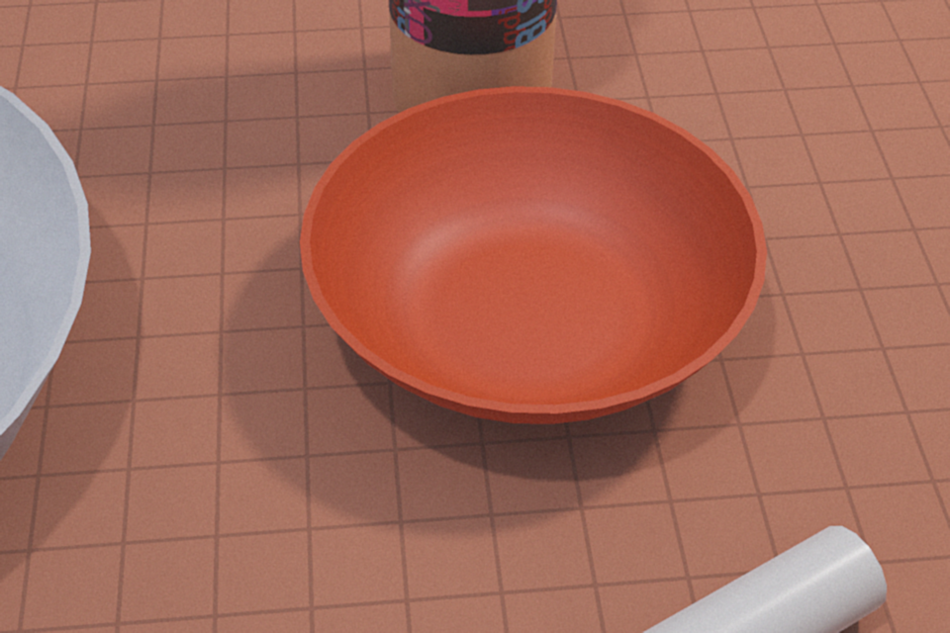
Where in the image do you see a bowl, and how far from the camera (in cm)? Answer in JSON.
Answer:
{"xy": [532, 253], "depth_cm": 49.8}

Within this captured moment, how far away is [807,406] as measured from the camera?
460 millimetres

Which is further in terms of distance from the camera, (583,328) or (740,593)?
(583,328)

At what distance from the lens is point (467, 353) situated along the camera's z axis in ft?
1.535

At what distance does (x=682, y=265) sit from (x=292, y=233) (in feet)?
0.435

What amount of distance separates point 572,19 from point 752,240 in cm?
17.3

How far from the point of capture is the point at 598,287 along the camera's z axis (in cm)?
48.8

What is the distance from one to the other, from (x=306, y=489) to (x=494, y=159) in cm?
13.8

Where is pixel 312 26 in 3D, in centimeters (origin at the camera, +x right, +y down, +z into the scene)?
(-6.4, -11.5, 58.9)

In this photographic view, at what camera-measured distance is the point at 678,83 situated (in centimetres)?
56.7

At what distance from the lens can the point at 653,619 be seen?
16.07 inches

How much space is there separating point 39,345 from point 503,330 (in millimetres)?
142

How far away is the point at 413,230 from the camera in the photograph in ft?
1.625

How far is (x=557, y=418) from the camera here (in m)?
0.415

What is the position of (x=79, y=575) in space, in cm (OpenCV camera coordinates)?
(-11.0, 7.2, 41.6)

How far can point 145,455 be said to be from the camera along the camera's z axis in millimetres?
445

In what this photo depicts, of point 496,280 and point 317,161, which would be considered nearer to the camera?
point 496,280
